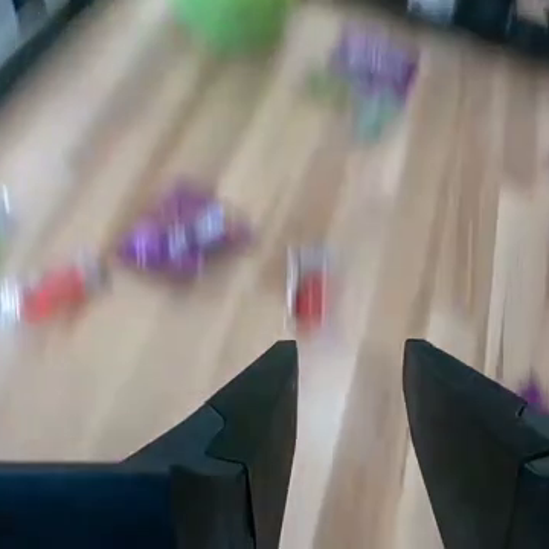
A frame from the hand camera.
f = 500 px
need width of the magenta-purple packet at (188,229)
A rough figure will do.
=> 8 centimeters.
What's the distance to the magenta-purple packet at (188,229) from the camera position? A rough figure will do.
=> 36 centimeters.
